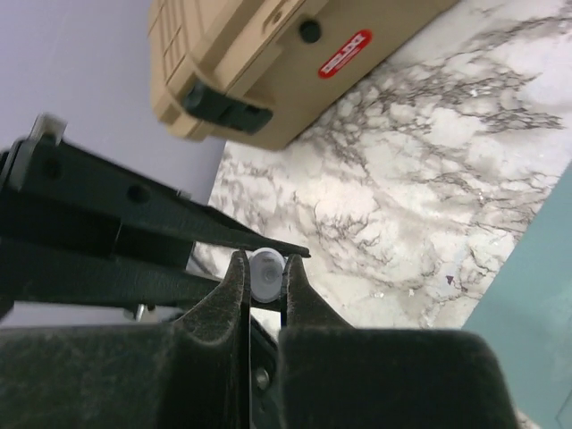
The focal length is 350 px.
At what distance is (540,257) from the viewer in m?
0.303

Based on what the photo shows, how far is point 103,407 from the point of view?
0.029 metres

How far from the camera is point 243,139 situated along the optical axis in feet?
1.692

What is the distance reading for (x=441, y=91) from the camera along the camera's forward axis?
1.286ft

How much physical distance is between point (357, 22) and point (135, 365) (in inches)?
16.51

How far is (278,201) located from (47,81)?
41.7 cm

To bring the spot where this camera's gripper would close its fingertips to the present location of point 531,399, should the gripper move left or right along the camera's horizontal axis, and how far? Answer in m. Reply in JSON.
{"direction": "right", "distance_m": 0.026}

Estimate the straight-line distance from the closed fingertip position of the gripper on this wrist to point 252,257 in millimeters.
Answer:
11

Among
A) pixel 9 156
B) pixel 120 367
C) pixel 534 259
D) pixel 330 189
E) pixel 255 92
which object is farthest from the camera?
pixel 330 189

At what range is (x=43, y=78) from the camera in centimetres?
55.1

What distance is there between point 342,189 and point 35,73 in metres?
0.512

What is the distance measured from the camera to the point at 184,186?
0.756m

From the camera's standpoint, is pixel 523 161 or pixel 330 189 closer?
pixel 523 161

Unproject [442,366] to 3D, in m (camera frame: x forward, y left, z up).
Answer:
(0.031, -0.014, -0.013)

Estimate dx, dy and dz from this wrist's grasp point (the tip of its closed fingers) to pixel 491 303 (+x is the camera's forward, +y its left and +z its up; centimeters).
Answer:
(17.9, -19.7, -6.2)

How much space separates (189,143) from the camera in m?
0.726

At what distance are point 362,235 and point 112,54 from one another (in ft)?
1.697

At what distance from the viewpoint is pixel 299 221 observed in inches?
21.10

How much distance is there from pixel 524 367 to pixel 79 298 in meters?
0.342

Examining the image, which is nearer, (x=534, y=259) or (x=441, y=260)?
(x=534, y=259)

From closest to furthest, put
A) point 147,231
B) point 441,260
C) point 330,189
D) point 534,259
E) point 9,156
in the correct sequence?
point 9,156 → point 147,231 → point 534,259 → point 441,260 → point 330,189

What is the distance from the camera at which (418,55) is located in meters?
0.419

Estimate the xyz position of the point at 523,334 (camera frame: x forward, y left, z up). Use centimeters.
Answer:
(30.4, -20.6, -10.4)

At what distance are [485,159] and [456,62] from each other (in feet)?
0.391

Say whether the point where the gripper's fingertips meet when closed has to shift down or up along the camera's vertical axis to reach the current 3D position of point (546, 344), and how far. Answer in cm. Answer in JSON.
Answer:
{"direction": "down", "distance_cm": 8.8}

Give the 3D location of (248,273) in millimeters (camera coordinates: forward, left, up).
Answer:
(122, 14, -19)

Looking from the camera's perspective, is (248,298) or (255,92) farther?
(255,92)
